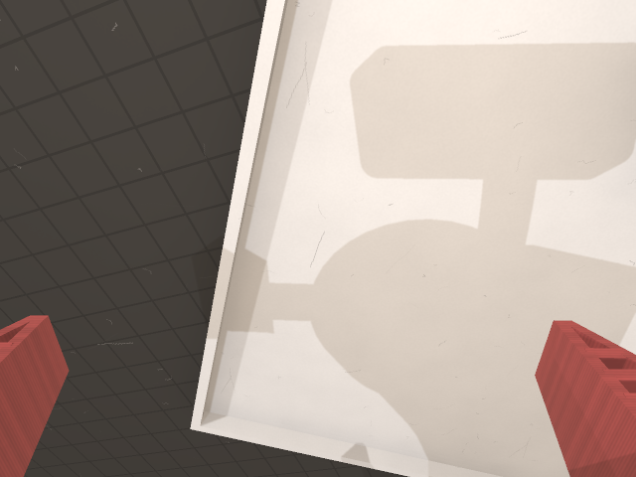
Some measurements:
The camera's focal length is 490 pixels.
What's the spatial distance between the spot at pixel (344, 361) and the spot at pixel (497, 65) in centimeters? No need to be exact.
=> 13 cm
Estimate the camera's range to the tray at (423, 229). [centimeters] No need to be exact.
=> 16 cm
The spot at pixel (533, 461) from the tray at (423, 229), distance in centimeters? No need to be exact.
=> 15 cm
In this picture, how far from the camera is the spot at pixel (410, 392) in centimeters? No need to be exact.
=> 22 cm
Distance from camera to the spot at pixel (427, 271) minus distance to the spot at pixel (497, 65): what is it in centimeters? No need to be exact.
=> 4 cm
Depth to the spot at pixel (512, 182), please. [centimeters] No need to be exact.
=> 15 cm
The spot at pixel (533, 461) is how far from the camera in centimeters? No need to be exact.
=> 24 cm
